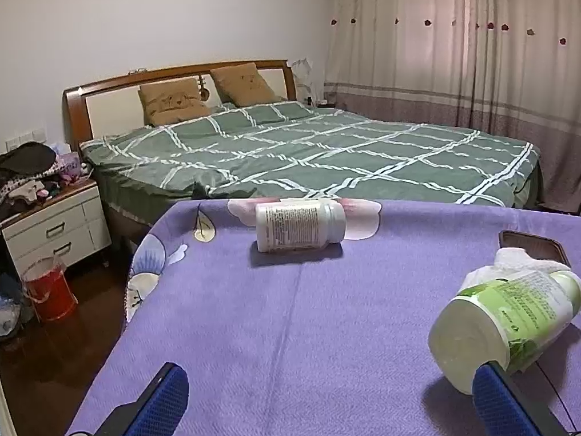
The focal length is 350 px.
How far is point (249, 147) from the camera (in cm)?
156.9
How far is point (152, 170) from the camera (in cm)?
130.4
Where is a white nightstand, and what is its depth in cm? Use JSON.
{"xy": [67, 228], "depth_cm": 142.7}
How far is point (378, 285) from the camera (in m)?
0.293
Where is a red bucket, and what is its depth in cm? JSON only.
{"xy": [51, 295], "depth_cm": 124.0}
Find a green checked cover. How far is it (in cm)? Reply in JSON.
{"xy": [286, 148], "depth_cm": 151.2}
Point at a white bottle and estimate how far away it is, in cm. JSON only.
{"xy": [302, 223], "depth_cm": 32.5}
